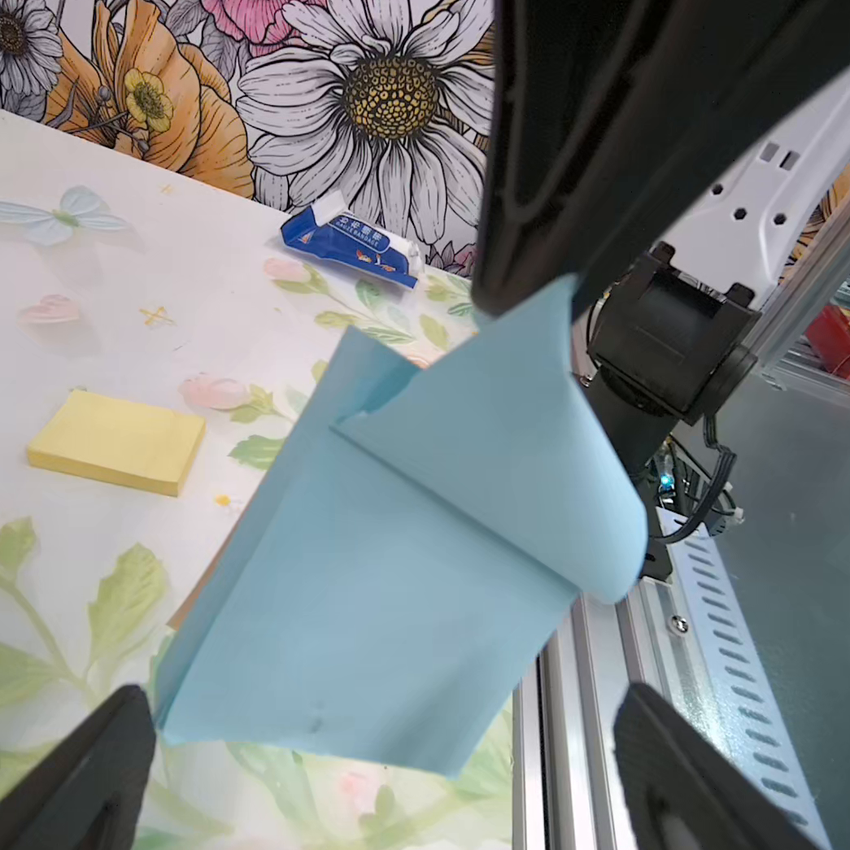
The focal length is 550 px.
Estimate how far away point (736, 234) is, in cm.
30.3
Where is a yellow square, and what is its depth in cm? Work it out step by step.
Position in the image: (116, 441)
Opposite edges: (46, 425), (193, 458)
Apparent size = √((193 − 46)² + (458 − 425)²) = 151 px
Physical size ≈ 7.9 cm
Distance from the camera = focal length × physical size ÷ apparent size = 550 × 7.9 ÷ 151 = 28.8 cm
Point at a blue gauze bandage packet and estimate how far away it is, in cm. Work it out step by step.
Position in the image: (322, 231)
Opposite edges: (295, 214), (421, 257)
Apparent size = √((421 − 295)² + (257 − 214)²) = 133 px
Physical size ≈ 13.1 cm
Distance from the camera = focal length × physical size ÷ apparent size = 550 × 13.1 ÷ 133 = 54.2 cm
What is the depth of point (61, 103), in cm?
67.6
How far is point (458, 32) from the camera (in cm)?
56.1
